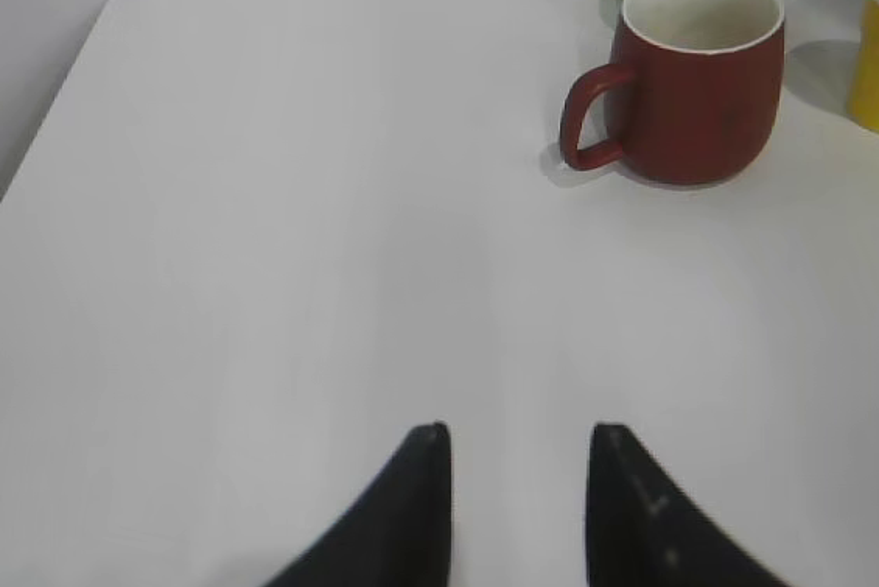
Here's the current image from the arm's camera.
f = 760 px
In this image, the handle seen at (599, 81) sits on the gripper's right.
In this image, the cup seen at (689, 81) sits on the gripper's right.
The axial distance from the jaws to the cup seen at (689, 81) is 26.2 centimeters.
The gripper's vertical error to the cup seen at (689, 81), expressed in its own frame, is 3.2 centimeters up.
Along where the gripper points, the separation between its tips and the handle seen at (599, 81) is 27.0 centimeters.
